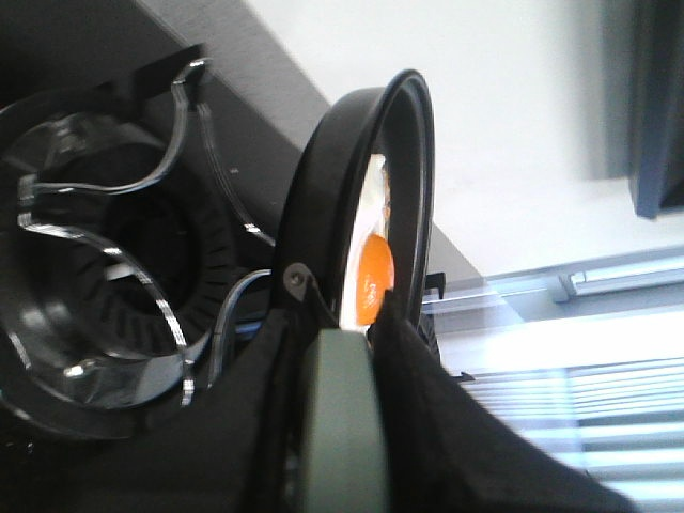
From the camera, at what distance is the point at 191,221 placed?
0.290 m

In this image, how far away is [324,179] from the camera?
145 millimetres

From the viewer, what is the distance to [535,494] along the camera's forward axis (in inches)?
2.17

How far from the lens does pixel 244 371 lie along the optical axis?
8.2cm

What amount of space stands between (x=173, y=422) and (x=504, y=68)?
545mm

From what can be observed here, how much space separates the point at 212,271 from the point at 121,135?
0.088 m

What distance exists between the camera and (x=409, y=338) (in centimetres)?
9.6

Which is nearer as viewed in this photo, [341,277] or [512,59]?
[341,277]

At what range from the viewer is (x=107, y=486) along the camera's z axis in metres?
0.051

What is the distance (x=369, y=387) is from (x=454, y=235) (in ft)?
2.964

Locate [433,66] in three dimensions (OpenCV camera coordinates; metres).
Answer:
(0.092, -0.169, 0.534)

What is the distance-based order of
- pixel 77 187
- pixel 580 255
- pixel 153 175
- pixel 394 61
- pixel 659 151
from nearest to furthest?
pixel 77 187 < pixel 153 175 < pixel 394 61 < pixel 659 151 < pixel 580 255

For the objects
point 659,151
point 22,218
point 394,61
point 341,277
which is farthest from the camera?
point 659,151

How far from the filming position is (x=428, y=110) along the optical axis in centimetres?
22.8

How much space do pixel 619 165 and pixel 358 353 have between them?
2.500 ft

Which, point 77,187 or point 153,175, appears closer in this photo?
point 77,187

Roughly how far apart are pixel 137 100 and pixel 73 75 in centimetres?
3.4

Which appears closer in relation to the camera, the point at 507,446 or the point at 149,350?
the point at 507,446

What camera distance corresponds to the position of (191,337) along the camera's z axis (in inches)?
10.85

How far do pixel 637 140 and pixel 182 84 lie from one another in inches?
21.26

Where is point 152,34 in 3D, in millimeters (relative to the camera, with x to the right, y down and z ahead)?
(-124, -129, 345)

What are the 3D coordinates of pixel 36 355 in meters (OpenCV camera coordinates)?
(-0.131, 0.052, 0.226)

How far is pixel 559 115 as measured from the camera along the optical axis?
624mm
